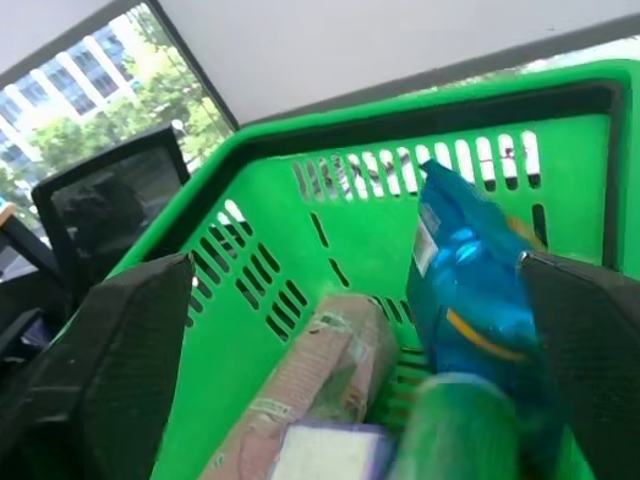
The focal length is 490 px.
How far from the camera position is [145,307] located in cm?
7.6

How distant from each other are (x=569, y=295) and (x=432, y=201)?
0.552 ft

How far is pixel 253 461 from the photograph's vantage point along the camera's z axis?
0.993 ft

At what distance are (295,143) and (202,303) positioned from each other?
13.1cm

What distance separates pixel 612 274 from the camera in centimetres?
8.0

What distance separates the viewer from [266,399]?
0.341 meters

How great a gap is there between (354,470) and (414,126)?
194 millimetres

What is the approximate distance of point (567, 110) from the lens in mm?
239

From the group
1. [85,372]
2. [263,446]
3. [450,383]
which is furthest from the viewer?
[263,446]

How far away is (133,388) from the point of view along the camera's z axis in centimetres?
7.0

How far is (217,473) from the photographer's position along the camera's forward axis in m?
0.308

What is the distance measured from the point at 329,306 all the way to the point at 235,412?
10.9cm

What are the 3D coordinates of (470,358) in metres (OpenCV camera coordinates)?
(0.068, 0.053, 0.216)

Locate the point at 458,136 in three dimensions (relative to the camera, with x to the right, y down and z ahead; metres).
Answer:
(0.080, -0.060, 0.281)

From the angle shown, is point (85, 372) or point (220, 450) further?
point (220, 450)

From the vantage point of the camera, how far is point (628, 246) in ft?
0.510

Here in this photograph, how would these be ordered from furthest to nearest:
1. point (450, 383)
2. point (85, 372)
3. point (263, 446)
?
point (263, 446), point (450, 383), point (85, 372)

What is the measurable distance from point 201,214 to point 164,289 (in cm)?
27.0

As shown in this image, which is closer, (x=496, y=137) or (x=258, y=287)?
(x=496, y=137)

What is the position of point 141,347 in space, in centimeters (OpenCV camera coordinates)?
(-2.7, 1.6, 7.3)

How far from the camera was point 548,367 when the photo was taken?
9.3 centimetres

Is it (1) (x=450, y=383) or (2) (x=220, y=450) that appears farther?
(2) (x=220, y=450)

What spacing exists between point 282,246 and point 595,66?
0.826 feet
